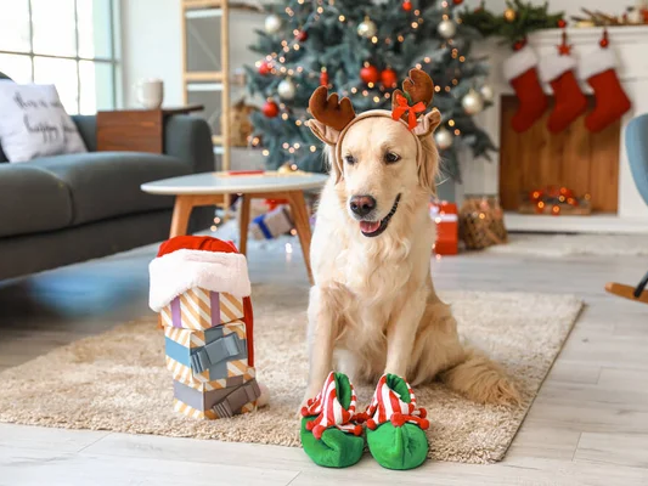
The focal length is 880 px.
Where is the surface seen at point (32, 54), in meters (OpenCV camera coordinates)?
(-1.64, -1.06, 4.93)

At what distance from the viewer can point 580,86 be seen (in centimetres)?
499

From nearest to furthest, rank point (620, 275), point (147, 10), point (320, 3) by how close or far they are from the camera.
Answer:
point (620, 275) < point (320, 3) < point (147, 10)

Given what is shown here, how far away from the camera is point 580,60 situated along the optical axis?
16.1 ft

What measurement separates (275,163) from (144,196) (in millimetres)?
1708

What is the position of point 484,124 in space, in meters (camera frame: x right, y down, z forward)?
(0.95, -0.70, 5.19)

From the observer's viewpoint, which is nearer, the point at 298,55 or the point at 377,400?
the point at 377,400

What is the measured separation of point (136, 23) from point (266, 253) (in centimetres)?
241

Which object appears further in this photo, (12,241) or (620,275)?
(620,275)

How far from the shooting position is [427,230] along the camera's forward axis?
6.13 feet

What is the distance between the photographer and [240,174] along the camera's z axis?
10.3 feet

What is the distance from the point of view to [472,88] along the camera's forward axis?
4.62 m

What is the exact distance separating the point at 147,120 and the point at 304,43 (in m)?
1.36

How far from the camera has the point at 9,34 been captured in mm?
4737

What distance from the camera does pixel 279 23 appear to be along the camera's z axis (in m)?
4.80

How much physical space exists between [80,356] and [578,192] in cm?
371

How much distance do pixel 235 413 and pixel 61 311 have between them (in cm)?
134

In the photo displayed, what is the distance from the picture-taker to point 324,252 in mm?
1838

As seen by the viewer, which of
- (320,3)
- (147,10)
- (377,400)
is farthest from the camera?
(147,10)

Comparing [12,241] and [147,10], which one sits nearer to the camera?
[12,241]

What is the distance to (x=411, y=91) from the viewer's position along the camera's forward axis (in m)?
1.78

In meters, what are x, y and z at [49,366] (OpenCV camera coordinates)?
(-0.70, 0.31, 2.23)

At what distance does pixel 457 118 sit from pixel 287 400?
305 cm
